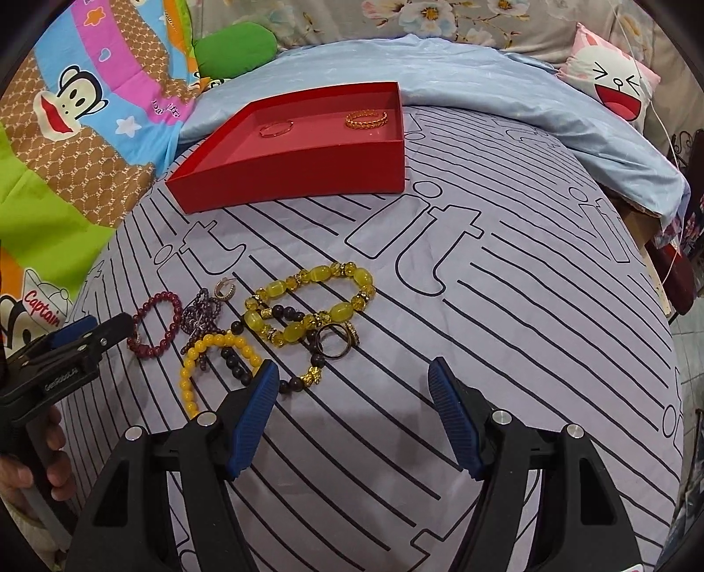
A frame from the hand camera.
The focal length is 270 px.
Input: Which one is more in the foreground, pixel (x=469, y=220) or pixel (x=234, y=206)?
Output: pixel (x=469, y=220)
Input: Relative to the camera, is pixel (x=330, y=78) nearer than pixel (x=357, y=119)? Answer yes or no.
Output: no
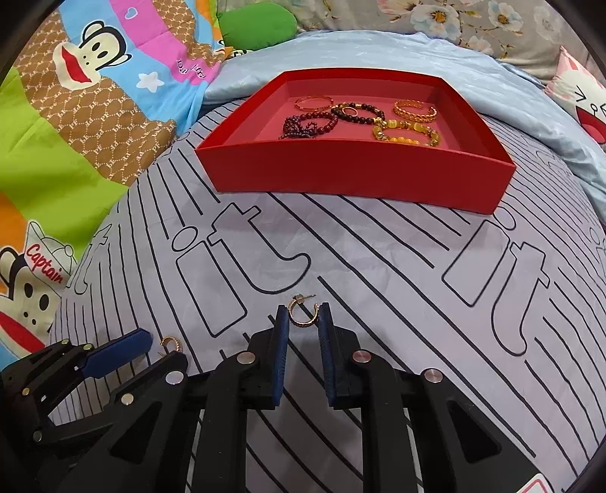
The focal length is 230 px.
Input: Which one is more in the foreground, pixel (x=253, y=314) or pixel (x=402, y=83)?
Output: pixel (x=253, y=314)
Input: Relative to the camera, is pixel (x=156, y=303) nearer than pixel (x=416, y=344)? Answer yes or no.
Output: no
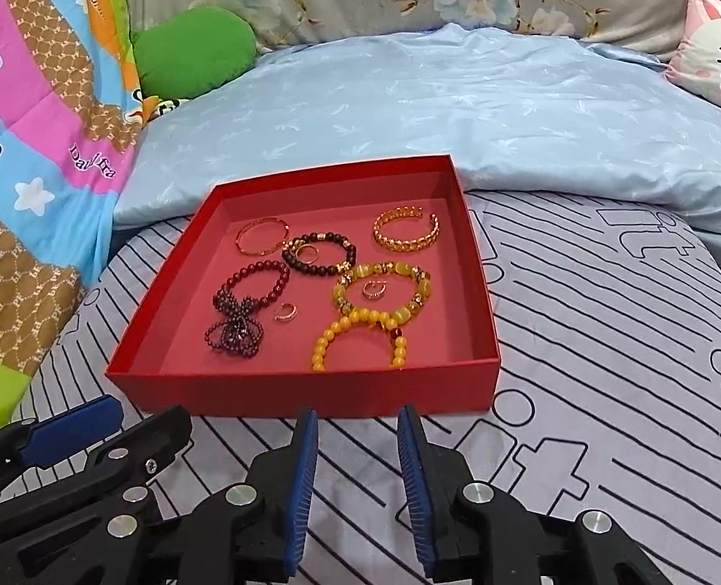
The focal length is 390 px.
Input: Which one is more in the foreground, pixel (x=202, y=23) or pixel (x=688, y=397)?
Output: pixel (x=688, y=397)
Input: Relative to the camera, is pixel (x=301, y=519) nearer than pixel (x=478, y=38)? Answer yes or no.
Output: yes
